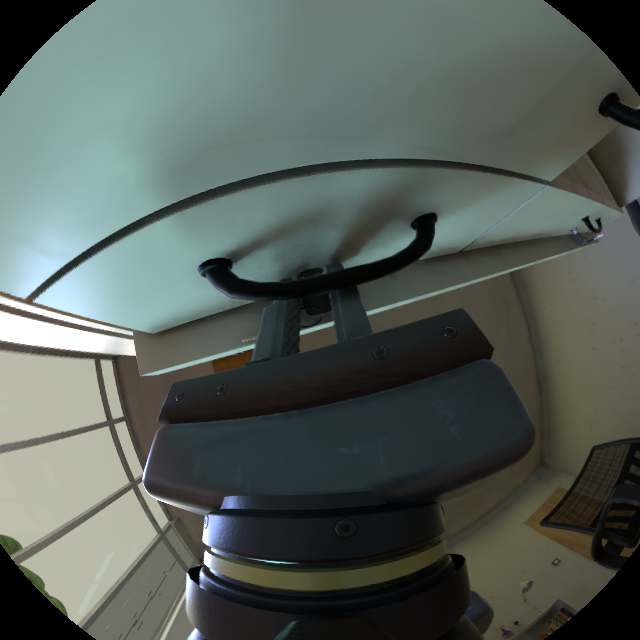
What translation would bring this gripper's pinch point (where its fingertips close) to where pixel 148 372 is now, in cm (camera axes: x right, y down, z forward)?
(-14.6, 7.1, 1.1)

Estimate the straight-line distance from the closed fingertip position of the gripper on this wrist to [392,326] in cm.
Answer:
210.6

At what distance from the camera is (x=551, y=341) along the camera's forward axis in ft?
6.286

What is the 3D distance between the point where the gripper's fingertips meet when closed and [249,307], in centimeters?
6.1

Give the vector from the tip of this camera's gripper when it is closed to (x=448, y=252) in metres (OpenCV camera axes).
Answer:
(0.129, -0.041, 0.044)

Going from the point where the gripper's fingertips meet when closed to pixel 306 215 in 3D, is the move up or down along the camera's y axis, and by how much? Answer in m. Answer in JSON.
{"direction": "up", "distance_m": 0.018}

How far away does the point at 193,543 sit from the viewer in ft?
4.976

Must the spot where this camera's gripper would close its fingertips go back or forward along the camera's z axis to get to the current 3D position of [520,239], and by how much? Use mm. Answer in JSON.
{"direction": "forward", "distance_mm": 59}

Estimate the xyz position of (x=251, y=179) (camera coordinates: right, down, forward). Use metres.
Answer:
(-0.022, -0.044, 0.063)

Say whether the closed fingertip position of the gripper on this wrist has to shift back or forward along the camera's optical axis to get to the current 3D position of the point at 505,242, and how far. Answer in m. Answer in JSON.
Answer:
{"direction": "forward", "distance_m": 0.057}

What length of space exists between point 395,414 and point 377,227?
0.099 m

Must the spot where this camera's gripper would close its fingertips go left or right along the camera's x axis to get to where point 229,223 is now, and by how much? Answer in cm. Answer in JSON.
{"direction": "left", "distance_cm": 2.8}

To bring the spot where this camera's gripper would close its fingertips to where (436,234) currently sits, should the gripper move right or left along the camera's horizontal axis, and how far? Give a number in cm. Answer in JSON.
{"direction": "right", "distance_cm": 8.7}

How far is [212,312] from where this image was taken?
0.561ft

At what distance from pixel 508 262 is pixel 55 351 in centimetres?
250.3

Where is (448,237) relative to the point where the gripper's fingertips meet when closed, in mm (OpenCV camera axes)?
(104, -40, 2)

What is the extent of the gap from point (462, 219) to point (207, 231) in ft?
0.489

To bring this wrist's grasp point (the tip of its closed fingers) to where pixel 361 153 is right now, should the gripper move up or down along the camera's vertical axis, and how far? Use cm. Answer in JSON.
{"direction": "up", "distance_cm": 2.7}

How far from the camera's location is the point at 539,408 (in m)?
2.135

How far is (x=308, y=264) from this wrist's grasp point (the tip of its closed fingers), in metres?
0.017
